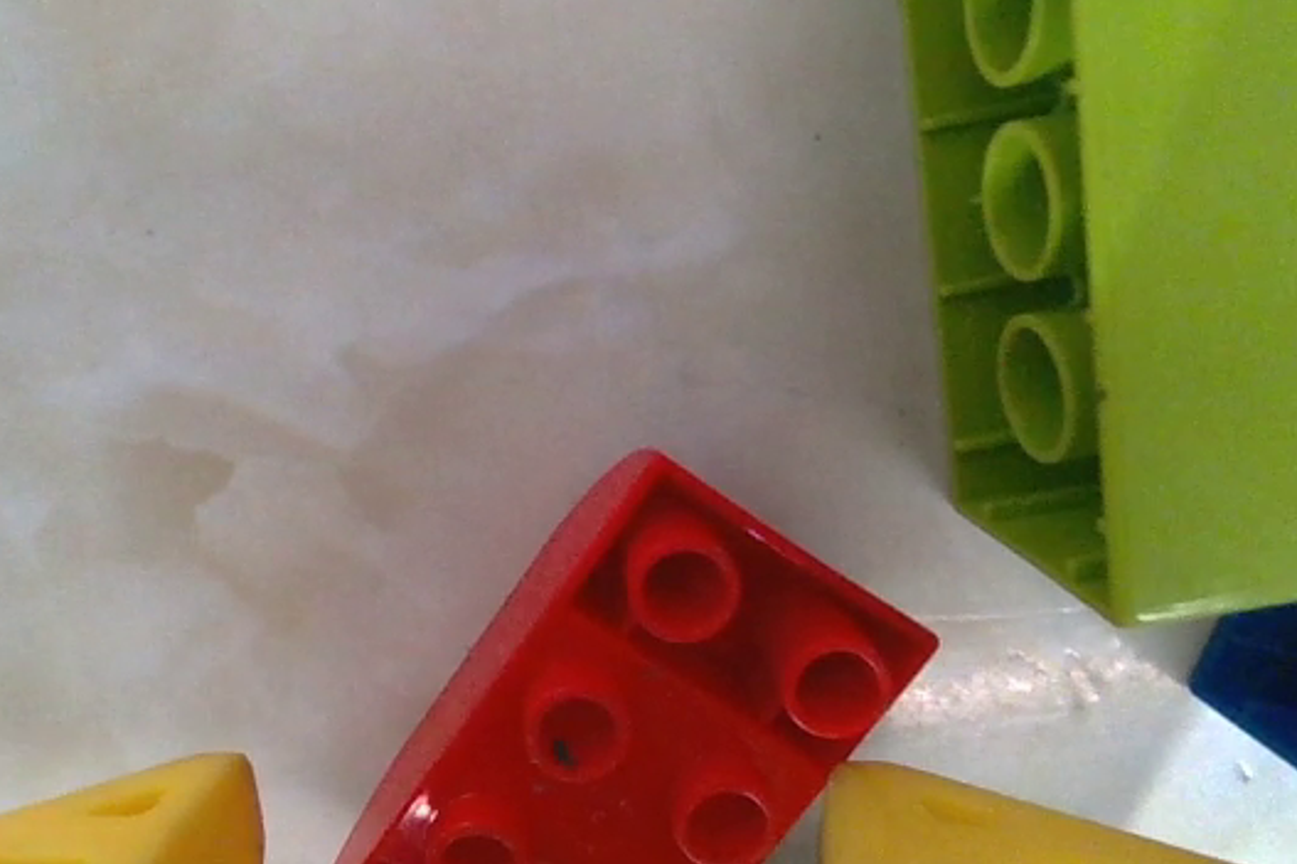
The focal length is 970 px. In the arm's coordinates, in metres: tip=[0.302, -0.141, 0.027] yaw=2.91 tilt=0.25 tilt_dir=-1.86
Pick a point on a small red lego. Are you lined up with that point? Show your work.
Small red lego: at (678, 673)
Going straight down, the gripper lands at: (541, 806)
Gap right in the picture ≈ 0.011 m
Gap up in the picture ≈ 0.017 m
Picture right, in the arm's axes = (cos(yaw), sin(yaw)) = (cos(2.91), sin(2.91)) = (-0.973, 0.230)
Picture up, in the arm's axes = (-sin(yaw), cos(yaw)) = (-0.230, -0.973)
Move = gap right × picture right + gap up × picture up = 0.011 × (-0.973, 0.230) + 0.017 × (-0.230, -0.973) = (-0.015, -0.014) m
Goal = tip + move = (0.302, -0.141) + (-0.015, -0.014) = (0.287, -0.155) m
Distance to move = √((-0.015)² + (-0.014)²) = 0.021 m
Lined up (within 0.02 m)? 0.021 ≥ 0.02, so no
